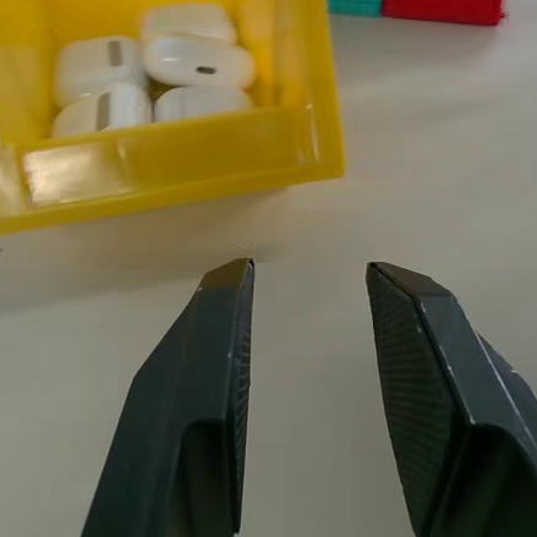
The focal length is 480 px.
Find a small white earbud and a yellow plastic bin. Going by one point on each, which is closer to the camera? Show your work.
Small white earbud: pixel (88, 65), depth ≈ 20.1 cm
Yellow plastic bin: pixel (228, 163), depth ≈ 15.5 cm
Comparison: 15.5 < 20.1
Closer: yellow plastic bin
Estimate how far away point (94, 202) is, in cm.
14.8
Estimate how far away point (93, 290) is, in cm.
15.8
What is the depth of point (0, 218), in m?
0.14
